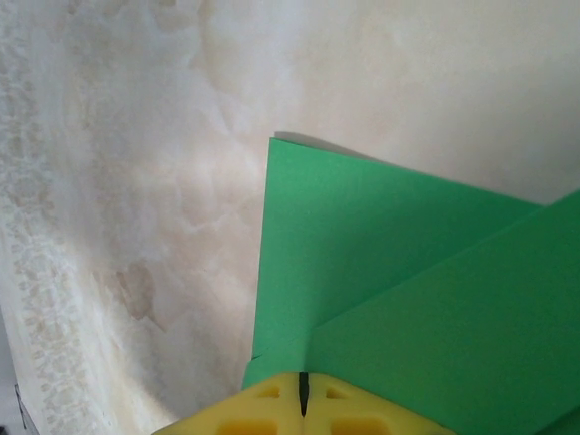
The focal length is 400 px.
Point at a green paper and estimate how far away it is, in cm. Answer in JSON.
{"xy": [494, 343], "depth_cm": 6.0}
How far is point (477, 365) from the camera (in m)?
0.063
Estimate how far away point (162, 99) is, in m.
0.119
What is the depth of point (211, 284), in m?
0.120
